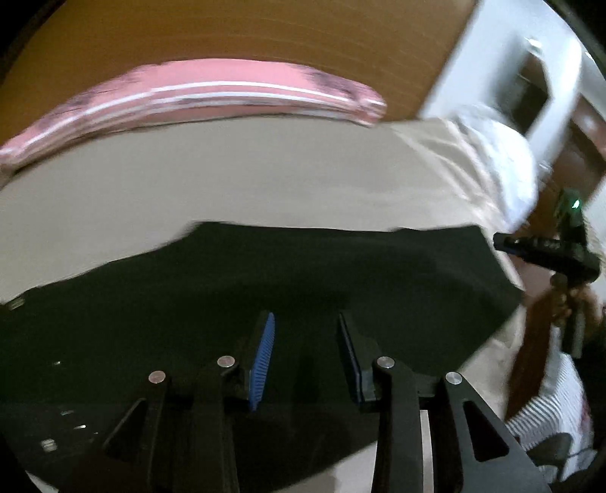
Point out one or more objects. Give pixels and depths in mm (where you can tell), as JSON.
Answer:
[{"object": "beige sheet", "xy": [227, 182], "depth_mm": 271}, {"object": "orange-brown wooden board", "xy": [246, 34]}, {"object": "pink striped cloth", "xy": [212, 94], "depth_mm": 315}]

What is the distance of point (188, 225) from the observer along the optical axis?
0.22m

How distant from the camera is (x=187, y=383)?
0.218 feet

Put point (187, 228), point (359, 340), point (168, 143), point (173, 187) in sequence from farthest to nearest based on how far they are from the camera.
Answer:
point (168, 143)
point (173, 187)
point (187, 228)
point (359, 340)

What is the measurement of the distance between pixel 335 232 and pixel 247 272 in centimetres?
11.3

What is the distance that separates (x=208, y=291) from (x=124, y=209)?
0.16m

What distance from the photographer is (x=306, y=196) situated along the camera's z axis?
294 millimetres

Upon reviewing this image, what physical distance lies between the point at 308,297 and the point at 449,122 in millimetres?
1069

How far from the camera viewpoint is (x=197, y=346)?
0.478 feet

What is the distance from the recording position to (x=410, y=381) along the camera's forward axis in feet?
0.21

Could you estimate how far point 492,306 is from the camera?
0.27 m

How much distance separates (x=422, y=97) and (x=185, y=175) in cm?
91.9

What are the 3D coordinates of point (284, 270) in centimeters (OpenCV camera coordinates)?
(-1.7, 1.2, 20.8)

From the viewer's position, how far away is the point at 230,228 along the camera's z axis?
21.7 cm

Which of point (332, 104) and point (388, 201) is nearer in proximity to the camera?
point (388, 201)

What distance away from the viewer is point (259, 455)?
0.372 ft

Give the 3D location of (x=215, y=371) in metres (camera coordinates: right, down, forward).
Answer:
(-0.031, 0.040, 0.070)

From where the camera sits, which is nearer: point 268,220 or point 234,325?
point 234,325
